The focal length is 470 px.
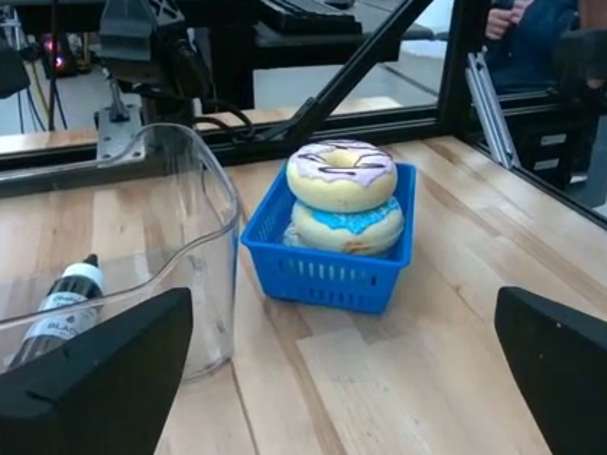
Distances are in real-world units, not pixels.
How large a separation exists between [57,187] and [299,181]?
11.54 inches

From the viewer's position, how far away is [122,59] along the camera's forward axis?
441 mm

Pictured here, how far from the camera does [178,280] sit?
24.0 centimetres

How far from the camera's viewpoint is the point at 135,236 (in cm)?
41.5

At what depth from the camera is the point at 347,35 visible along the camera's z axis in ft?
2.818

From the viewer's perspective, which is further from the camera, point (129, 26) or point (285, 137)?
point (285, 137)

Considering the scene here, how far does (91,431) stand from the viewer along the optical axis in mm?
66

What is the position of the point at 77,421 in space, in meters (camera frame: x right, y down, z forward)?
(-0.030, 0.026, 0.062)

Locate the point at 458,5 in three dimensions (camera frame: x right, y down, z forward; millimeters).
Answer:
(181, -259, 538)

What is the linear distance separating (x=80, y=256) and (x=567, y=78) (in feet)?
2.290

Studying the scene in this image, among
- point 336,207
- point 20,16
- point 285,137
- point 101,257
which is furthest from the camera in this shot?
point 20,16

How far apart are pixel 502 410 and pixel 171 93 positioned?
1.321 feet

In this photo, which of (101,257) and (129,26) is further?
(129,26)

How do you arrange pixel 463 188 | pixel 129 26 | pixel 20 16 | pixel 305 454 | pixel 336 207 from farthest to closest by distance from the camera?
pixel 20 16, pixel 463 188, pixel 129 26, pixel 336 207, pixel 305 454

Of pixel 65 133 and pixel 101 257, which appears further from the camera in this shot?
pixel 65 133

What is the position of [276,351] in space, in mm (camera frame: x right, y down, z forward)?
(-17, 81, 307)

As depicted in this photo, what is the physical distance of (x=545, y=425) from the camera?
90 millimetres

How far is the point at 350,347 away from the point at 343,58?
702 mm

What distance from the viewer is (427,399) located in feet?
0.908

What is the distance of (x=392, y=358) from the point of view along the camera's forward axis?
0.991ft

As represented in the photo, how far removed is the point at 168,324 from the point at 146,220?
14.53 inches

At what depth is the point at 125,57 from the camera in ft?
1.432

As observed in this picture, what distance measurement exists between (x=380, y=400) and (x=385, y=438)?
0.024 metres
